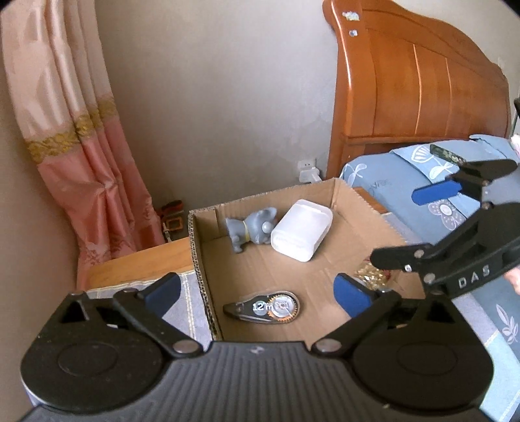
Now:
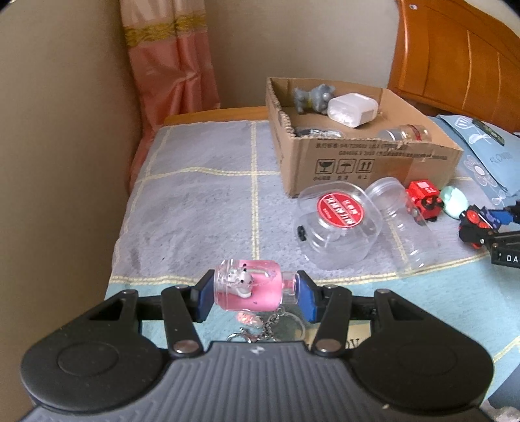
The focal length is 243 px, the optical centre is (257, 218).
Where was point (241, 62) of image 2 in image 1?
[166, 137]
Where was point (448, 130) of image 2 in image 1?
[405, 166]
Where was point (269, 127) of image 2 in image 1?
hidden
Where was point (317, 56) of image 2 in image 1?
[249, 113]
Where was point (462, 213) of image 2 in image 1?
hidden
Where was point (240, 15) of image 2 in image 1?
[157, 81]
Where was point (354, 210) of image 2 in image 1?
out of view
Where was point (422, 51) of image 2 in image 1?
[368, 84]
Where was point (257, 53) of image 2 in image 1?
[182, 123]
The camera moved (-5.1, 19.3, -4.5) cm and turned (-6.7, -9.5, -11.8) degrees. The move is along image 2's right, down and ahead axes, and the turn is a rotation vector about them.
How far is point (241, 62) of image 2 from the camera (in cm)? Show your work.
In image 1: (166, 137)
Lens distortion: too large to triangulate
Estimated depth ~ 80.1 cm
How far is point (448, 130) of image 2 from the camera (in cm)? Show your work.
In image 1: (405, 166)
Lens distortion: too large to triangulate
Estimated depth ~ 65.6 cm
